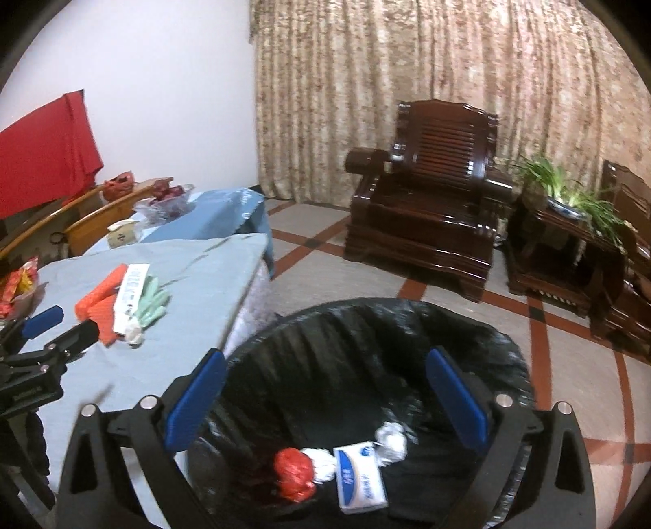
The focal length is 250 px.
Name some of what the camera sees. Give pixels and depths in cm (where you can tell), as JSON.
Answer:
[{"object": "blue-white tissue pack", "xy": [358, 476], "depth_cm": 23.5}, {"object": "plant", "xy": [555, 182]}, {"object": "black-lined bin", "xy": [509, 346], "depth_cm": 21.6}, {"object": "red crumpled wrapper", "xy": [295, 474], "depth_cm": 22.1}, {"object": "dark wooden armchair", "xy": [427, 204], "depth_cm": 125.3}]

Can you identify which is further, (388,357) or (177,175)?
(177,175)

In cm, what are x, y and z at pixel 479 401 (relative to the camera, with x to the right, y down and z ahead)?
(5.1, 4.1, 6.4)

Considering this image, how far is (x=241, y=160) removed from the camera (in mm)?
2282

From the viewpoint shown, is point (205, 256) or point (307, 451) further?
point (205, 256)

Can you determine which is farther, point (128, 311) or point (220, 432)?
point (128, 311)

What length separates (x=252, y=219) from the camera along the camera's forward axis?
3.541 feet

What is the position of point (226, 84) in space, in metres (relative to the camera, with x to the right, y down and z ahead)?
(-0.960, -1.859, 1.736)

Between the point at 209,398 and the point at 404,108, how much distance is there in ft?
6.077

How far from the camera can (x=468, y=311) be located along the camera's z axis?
104.6cm

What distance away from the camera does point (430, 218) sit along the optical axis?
1.073 m

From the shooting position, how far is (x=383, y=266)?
1.391 metres

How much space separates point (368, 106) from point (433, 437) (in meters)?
2.149

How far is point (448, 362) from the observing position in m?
0.089

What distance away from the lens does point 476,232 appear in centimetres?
97.0

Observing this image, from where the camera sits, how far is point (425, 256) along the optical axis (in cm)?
116.5

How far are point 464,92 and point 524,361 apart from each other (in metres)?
1.853

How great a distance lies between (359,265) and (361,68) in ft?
5.386
